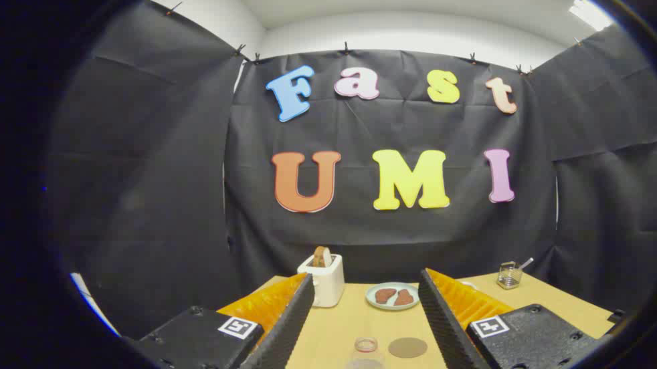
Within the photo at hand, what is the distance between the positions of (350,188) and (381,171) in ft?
0.534

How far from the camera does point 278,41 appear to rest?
1273 mm

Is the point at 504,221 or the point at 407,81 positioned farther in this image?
the point at 407,81

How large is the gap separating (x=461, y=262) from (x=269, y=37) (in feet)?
6.976

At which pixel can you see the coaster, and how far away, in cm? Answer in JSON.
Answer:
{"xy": [407, 347], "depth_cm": 34.2}

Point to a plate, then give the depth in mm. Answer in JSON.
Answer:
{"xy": [393, 296], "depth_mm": 592}

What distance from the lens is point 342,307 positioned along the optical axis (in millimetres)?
576

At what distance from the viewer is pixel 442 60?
0.983 metres

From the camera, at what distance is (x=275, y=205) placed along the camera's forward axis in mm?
1010

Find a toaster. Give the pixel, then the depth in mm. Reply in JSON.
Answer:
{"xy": [324, 279], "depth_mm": 603}

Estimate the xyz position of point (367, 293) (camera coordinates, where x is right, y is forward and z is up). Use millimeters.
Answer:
(115, 631, -410)

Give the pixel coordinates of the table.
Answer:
[325, 355]

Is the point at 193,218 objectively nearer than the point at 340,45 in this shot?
Yes

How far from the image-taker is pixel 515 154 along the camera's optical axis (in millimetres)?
833

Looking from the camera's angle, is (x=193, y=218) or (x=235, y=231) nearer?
(x=193, y=218)

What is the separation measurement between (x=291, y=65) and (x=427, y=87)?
0.807 meters

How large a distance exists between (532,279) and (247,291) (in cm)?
135.1

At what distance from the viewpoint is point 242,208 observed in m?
1.012

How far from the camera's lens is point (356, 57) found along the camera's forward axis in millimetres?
1083

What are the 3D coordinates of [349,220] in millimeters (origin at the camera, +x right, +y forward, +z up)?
(88, 928, -176)

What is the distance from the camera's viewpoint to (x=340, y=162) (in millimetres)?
986
